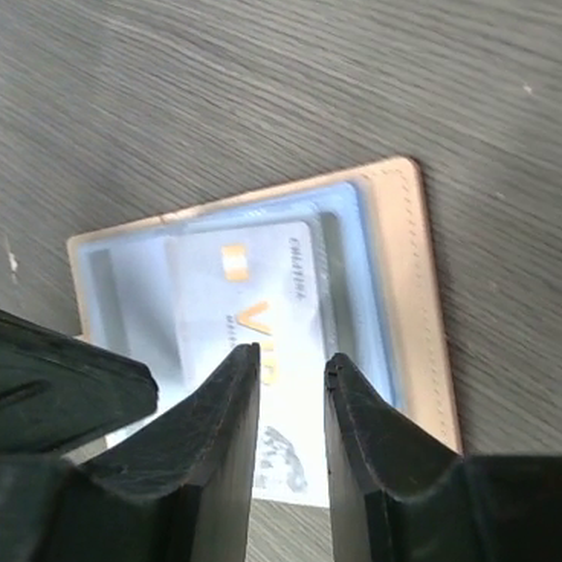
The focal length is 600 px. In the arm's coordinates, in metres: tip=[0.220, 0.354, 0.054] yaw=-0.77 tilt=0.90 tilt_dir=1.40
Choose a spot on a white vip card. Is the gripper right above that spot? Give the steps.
White vip card: at (245, 283)
Going straight down, the gripper lands at: (349, 339)
Gap right in the image ≈ -0.034 m
Gap up in the image ≈ 0.014 m
Image right, in the arm's axes = (cos(yaw), sin(yaw)) = (cos(-0.77), sin(-0.77)) = (0.718, -0.696)
Image up, in the arm's axes = (-sin(yaw), cos(yaw)) = (0.696, 0.718)
Move = gap right × image right + gap up × image up = -0.034 × (0.718, -0.696) + 0.014 × (0.696, 0.718) = (-0.015, 0.034) m
New position = tip + move = (0.220, 0.354) + (-0.015, 0.034) = (0.205, 0.388) m
Length of the move = √((-0.015)² + 0.034²) = 0.037 m
Lined up (within 0.02 m)? 0.037 ≥ 0.02, so no
